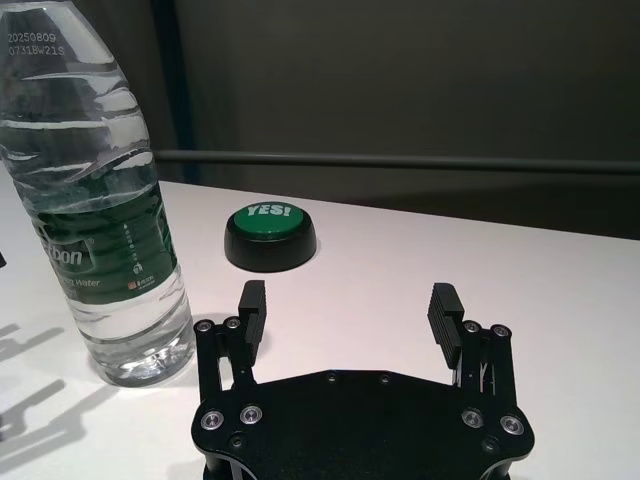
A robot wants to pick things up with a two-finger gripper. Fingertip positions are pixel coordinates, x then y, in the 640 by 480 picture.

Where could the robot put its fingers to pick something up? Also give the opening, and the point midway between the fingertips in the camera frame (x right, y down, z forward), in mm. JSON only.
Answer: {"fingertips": [[243, 268], [319, 232]], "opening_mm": 89, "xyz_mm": [-35, 4, 364]}

